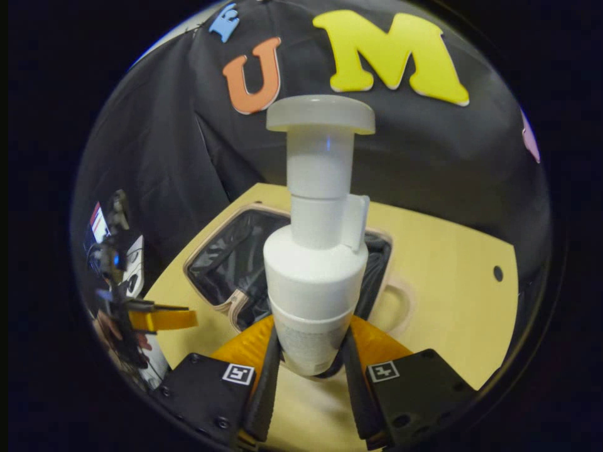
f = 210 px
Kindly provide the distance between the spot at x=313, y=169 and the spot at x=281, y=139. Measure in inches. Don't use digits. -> twenty-five inches
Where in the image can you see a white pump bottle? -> x=316, y=263
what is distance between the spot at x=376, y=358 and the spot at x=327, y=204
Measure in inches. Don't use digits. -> three inches
